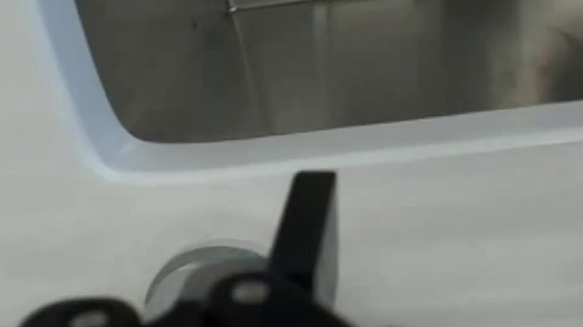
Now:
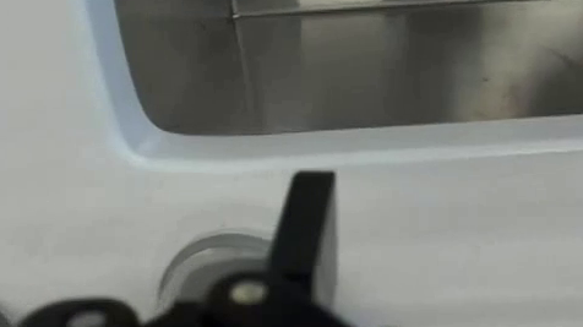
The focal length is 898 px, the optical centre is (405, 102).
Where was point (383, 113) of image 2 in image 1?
[376, 107]
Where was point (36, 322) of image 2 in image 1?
on the gripper
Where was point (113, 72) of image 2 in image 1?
[80, 84]
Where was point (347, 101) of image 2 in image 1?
[339, 95]
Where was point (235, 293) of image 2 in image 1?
on the gripper
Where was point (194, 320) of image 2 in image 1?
on the gripper
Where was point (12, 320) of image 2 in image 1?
out of view
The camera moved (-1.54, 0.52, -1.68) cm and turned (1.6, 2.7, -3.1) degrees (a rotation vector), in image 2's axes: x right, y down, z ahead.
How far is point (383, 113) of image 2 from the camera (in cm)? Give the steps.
In image 1: (376, 107)
Lens distortion: small
With the camera's turn undone = (376, 107) rotated by (-1.6, -2.7, 3.1) degrees = (333, 129)
Disparity in x = 333 − 383 = -50 px
Pixels from centre = 333 − 405 = -72 px
Depth = (focal length × move right − pixels from centre × move ahead) / disparity = (898 × (-1.54) − (-72) × (-1.68)) / (-50) = (-1382.92 − 120.96) / (-50) = -1503.88 / (-50) = 30.1 cm
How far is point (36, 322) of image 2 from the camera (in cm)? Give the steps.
In image 1: it moves with the camera, so can't triangulate
Depth ≈ 10.8 cm
